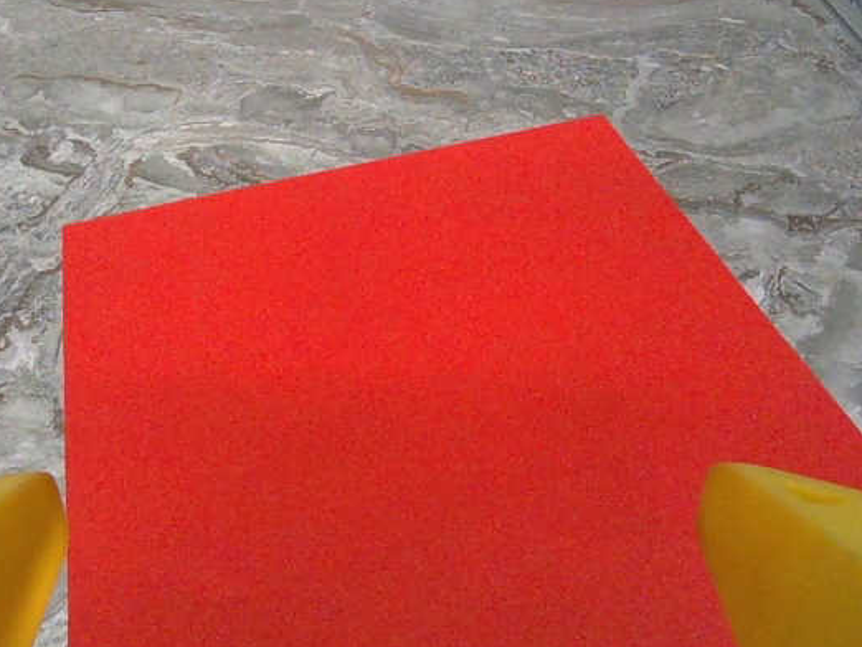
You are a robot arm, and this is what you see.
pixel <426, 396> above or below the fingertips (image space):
above
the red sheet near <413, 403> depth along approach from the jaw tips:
65 millimeters
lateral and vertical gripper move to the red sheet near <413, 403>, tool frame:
right 9 millimeters, down 33 millimeters
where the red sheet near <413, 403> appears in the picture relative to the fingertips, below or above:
above
